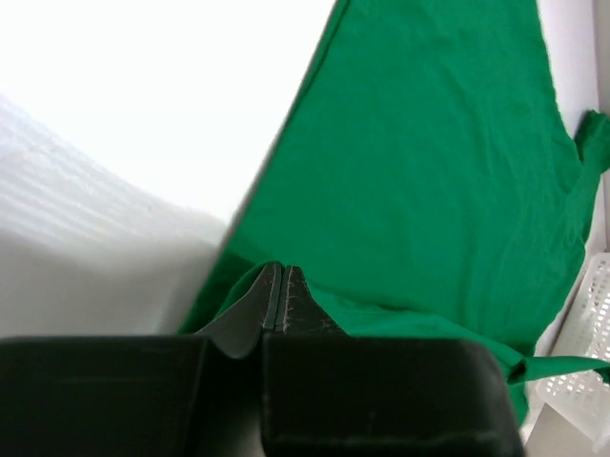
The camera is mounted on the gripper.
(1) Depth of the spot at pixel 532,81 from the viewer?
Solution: 32.1 cm
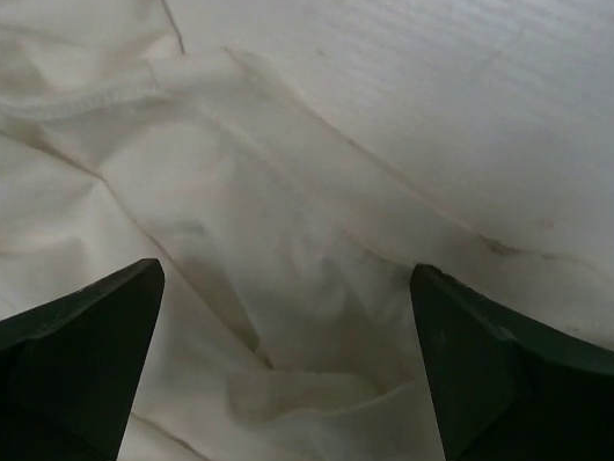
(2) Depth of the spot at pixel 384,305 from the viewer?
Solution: 16.0 cm
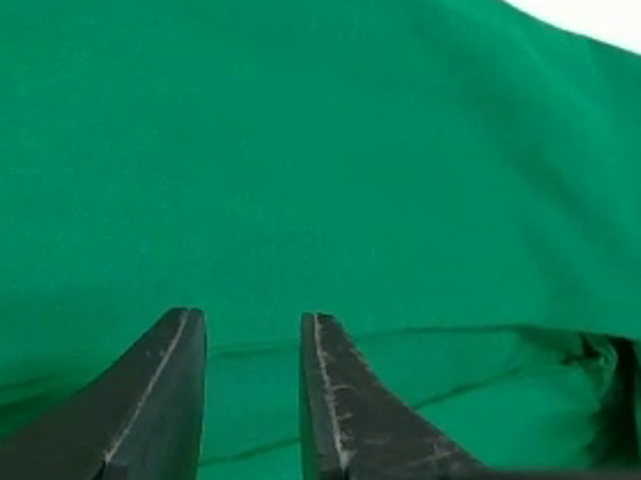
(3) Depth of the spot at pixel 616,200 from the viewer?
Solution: 31.6 cm
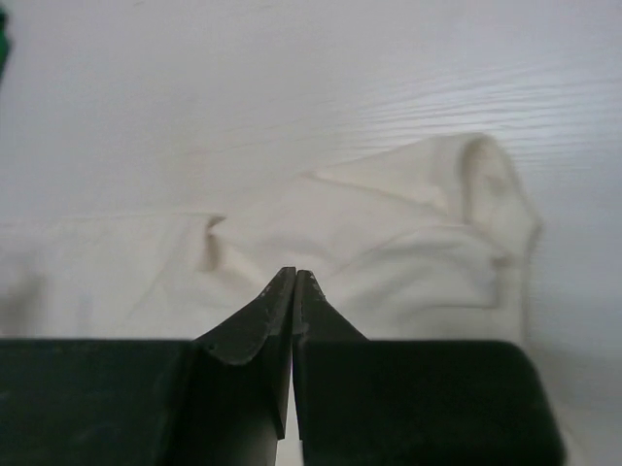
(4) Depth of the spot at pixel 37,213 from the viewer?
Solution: 47.8 cm
